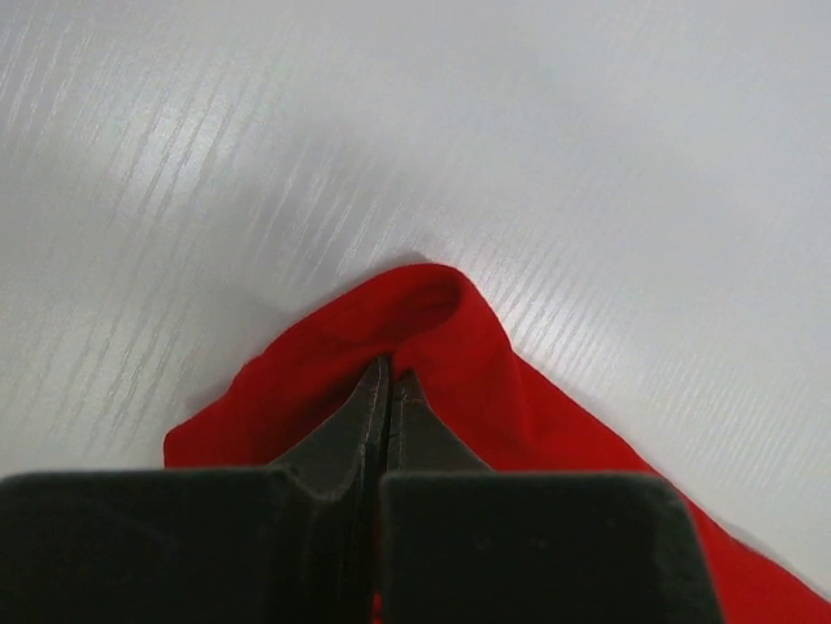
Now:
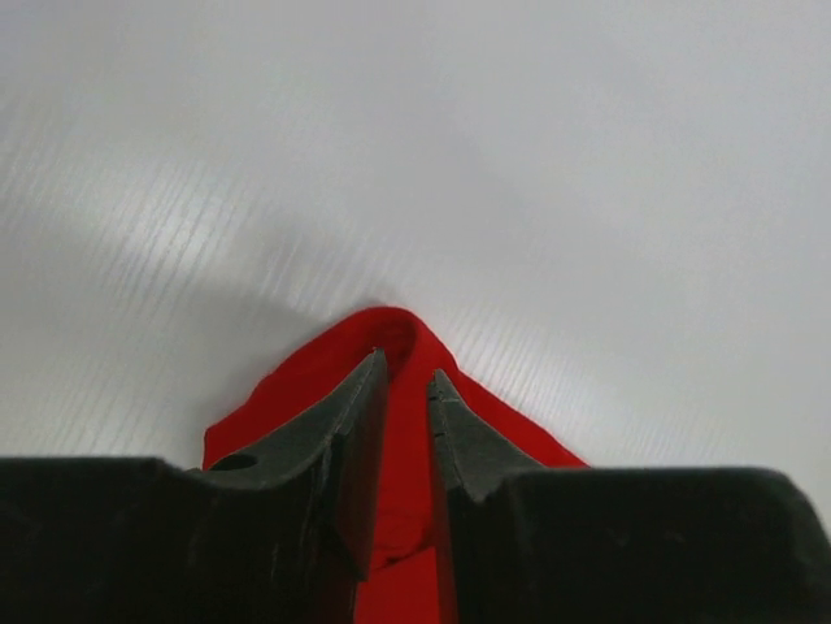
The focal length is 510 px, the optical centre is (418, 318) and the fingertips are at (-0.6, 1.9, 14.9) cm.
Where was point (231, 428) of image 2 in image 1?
[203, 434]
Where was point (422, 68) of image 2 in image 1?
out of view
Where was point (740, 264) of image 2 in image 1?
out of view
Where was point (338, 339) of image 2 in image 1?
[357, 309]
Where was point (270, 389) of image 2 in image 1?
[257, 381]
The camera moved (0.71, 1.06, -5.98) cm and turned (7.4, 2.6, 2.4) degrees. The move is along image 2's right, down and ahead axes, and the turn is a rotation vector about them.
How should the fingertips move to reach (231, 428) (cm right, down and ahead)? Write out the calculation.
Match in image 1: (203, 434)
Lens distortion: small
Corrected for the turn = (203, 434) rotated by (-7.4, -2.6, -2.4) degrees = (173, 519)
Disparity in y = 519 - 428 = 91 px
Pixels from centre = 519 - 318 = 201 px
Depth = (focal length × move down - pixels from centre × move ahead) / disparity = (510 × 1.06 - 201 × (-5.98)) / 91 = (540.6 - (-1201.98)) / 91 = 1742.58 / 91 = 19.1 cm
Right of the camera = (x - centre x) × depth / focal length = (231 - 418) × 19.1 / 510 = -7.0 cm
Down from the camera = (y - centre y) × depth / focal length = (428 - 318) × 19.1 / 510 = 4.1 cm
From the fingertips = (right, down, depth) - fingertips = (-7.0, 4.1, 19.1) - (-0.6, 1.9, 14.9) = (-6.4, 2.2, 4.2) cm
Would the fingertips close on that exact spot? no
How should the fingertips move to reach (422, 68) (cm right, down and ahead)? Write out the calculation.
Match in image 1: out of view, so can't triangulate
Depth ≈ 20.8 cm
Right of the camera = (x - centre x) × depth / focal length = (422 - 418) × 20.8 / 510 = 0.2 cm
Down from the camera = (y - centre y) × depth / focal length = (68 - 318) × 20.8 / 510 = -10.2 cm
From the fingertips = (right, down, depth) - fingertips = (0.2, -10.2, 20.8) - (-0.6, 1.9, 14.9) = (0.8, -12.1, 5.9) cm
Would the fingertips close on that exact spot? no
